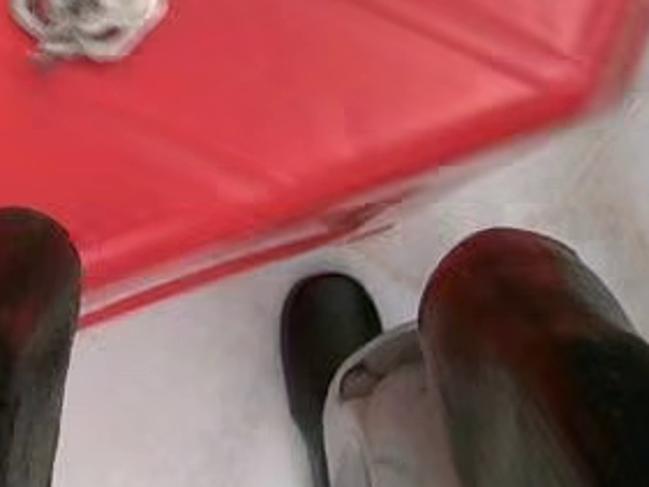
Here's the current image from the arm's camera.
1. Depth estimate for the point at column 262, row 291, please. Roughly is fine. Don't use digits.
six hundred thirty-two millimetres
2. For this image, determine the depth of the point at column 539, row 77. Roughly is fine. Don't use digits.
two hundred eighteen millimetres
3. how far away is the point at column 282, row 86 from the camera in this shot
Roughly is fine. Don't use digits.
two hundred eight millimetres
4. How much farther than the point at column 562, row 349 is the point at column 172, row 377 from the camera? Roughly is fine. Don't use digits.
five hundred forty-four millimetres
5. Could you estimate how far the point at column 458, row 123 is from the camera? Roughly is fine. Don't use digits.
two hundred fourteen millimetres
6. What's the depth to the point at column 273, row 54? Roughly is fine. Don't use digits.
two hundred seven millimetres
